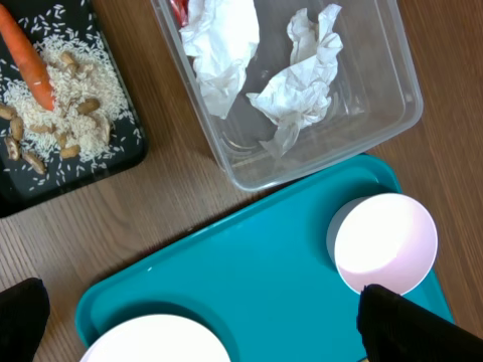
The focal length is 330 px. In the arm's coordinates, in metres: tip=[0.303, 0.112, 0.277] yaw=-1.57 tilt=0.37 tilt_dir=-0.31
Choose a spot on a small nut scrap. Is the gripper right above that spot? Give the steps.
Small nut scrap: pixel (29, 157)
Where the gripper would land: (174, 184)
Error right in the image ≈ -0.156 m
Error up in the image ≈ 0.031 m
Image right, in the arm's axes = (cos(yaw), sin(yaw)) = (cos(-1.57), sin(-1.57)) = (0.001, -1.000)
Image up, in the arm's axes = (-sin(yaw), cos(yaw)) = (1.000, 0.001)
Move = error right × image right + error up × image up = -0.156 × (0.001, -1.000) + 0.031 × (1.000, 0.001) = (0.031, 0.156) m
Goal = tip + move = (0.303, 0.112) + (0.031, 0.156) = (0.334, 0.268) m
Distance to move = √(0.031² + 0.156²) = 0.159 m
Lined up (within 0.02 m)? 0.159 ≥ 0.02, so no
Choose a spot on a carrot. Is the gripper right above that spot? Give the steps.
Carrot: pixel (29, 63)
Where the gripper would land: (174, 184)
Error right in the image ≈ -0.144 m
Error up in the image ≈ 0.124 m
Image right, in the arm's axes = (cos(yaw), sin(yaw)) = (cos(-1.57), sin(-1.57)) = (0.001, -1.000)
Image up, in the arm's axes = (-sin(yaw), cos(yaw)) = (1.000, 0.001)
Move = error right × image right + error up × image up = -0.144 × (0.001, -1.000) + 0.124 × (1.000, 0.001) = (0.124, 0.144) m
Goal = tip + move = (0.303, 0.112) + (0.124, 0.144) = (0.427, 0.256) m
Distance to move = √(0.124² + 0.144²) = 0.190 m
Lined up (within 0.02 m)? 0.190 ≥ 0.02, so no
